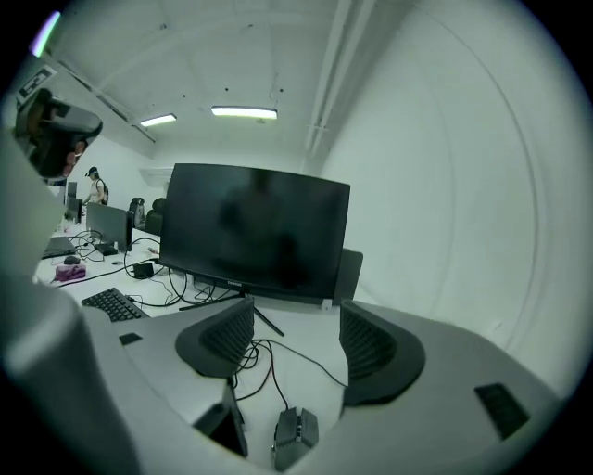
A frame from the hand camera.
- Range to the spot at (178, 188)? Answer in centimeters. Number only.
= 37.7
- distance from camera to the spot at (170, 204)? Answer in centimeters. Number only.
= 37.6
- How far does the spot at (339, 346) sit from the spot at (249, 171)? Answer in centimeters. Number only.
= 58.9
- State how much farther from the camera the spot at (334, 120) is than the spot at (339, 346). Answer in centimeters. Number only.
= 177.0
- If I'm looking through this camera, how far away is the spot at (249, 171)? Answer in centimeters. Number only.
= 39.0
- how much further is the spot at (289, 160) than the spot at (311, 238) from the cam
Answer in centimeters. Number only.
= 271.4
